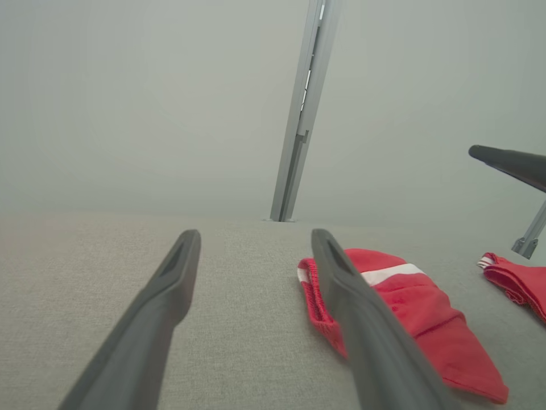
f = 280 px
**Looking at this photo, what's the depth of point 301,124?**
approx. 672 mm

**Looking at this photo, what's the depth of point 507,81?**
approx. 737 mm

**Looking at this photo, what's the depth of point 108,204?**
approx. 671 mm

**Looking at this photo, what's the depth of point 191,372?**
approx. 221 mm

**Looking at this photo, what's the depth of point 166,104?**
approx. 594 mm

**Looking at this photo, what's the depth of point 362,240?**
approx. 497 mm

